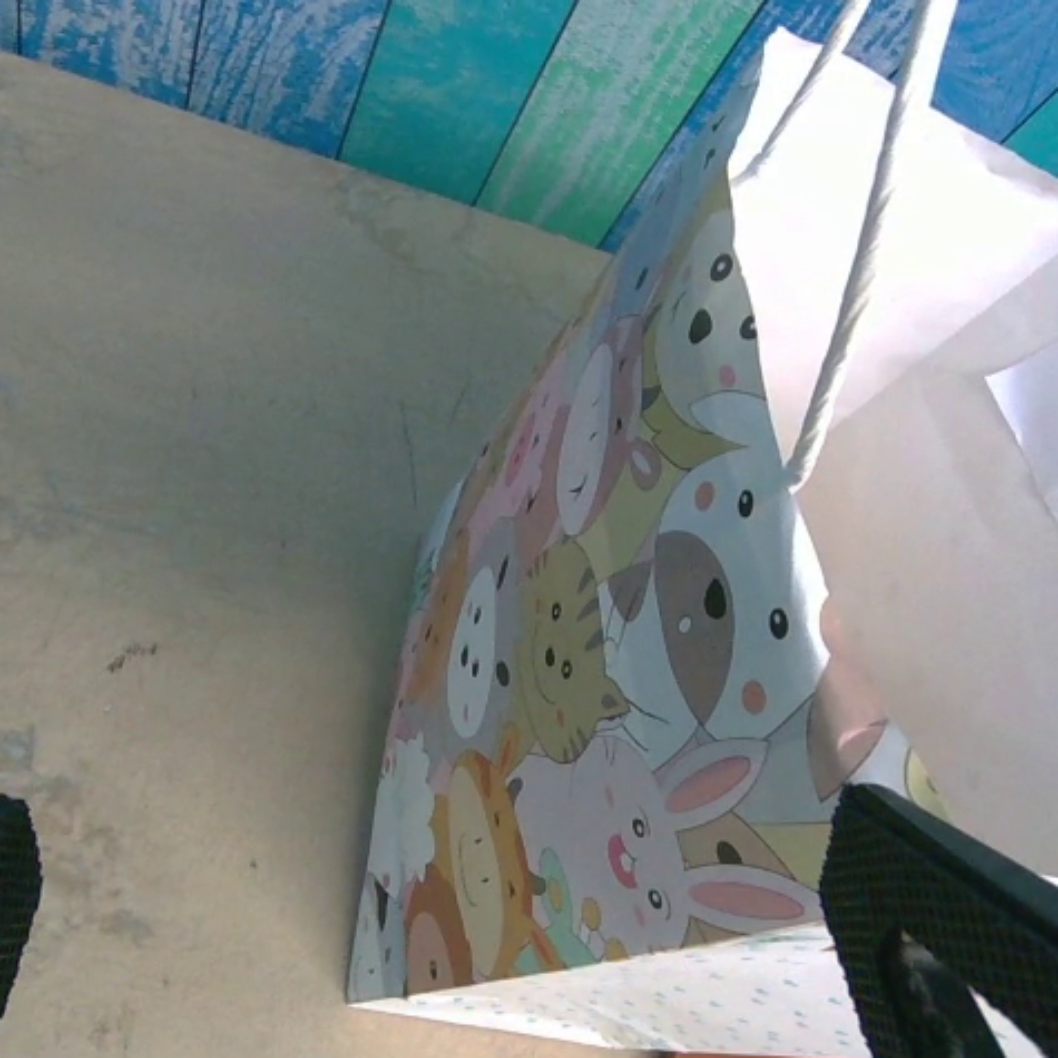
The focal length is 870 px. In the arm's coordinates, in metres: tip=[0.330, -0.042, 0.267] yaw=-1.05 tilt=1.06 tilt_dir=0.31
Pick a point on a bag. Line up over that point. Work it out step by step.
Bag: at (640, 702)
Going straight down, the gripper lands at: (168, 992)
Offset right in the picture: about 0.057 m
Offset up in the picture: about 0.037 m
Picture right, in the arm's axes = (cos(yaw), sin(yaw)) = (cos(-1.05), sin(-1.05)) = (0.498, -0.867)
Picture up, in the arm's axes = (-sin(yaw), cos(yaw)) = (0.867, 0.498)
Move = offset right * picture right + offset up * picture up = 0.057 * (0.498, -0.867) + 0.037 * (0.867, 0.498) = (0.060, -0.031) m
Target = tip + move = (0.330, -0.042) + (0.060, -0.031) = (0.390, -0.073) m
Distance to move = sqrt(0.060^2 + (-0.031)^2) = 0.068 m
Already lined up (within 0.02 m)? 0.068 >= 0.02, so no
